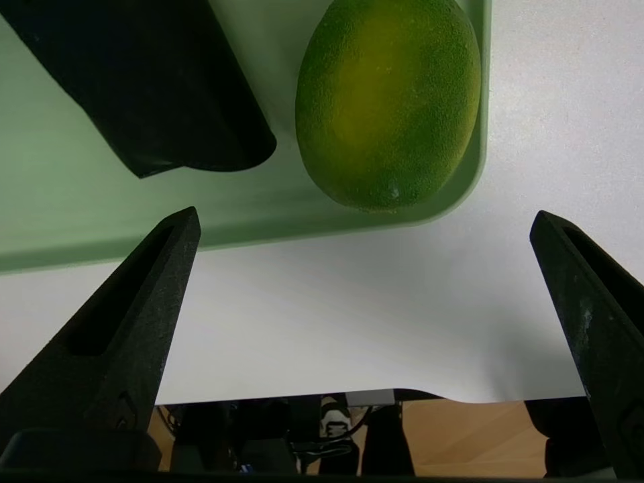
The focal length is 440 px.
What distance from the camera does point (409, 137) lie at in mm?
140

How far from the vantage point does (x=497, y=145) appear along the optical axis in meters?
0.203

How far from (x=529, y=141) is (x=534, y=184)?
0.076ft

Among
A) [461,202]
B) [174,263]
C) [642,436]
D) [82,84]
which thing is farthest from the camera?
[461,202]

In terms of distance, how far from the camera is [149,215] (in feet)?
0.763

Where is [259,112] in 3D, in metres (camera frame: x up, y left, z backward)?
(0.057, 0.027, -0.193)

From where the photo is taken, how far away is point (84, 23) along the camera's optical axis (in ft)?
0.506

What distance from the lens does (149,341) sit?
86 millimetres

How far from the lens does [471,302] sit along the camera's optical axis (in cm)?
25.4

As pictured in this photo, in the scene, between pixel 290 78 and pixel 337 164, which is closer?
pixel 337 164

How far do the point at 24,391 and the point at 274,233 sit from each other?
0.555ft

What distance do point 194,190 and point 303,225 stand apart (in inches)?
2.30

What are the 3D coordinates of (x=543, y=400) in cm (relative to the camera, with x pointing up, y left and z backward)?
(-11.9, -16.6, -32.2)

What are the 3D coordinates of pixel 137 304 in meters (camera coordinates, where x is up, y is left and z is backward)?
(-0.012, 0.035, -0.084)

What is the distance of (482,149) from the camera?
197 millimetres

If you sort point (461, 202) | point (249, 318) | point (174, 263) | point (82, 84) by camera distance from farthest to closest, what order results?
point (249, 318) → point (461, 202) → point (82, 84) → point (174, 263)

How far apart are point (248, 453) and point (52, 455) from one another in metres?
0.472

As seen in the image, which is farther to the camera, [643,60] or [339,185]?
[643,60]

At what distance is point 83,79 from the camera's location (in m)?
0.171

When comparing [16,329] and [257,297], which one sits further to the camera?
[16,329]

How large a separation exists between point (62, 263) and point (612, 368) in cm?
25.7

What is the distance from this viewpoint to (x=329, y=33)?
136 millimetres

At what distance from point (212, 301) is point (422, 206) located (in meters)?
0.136
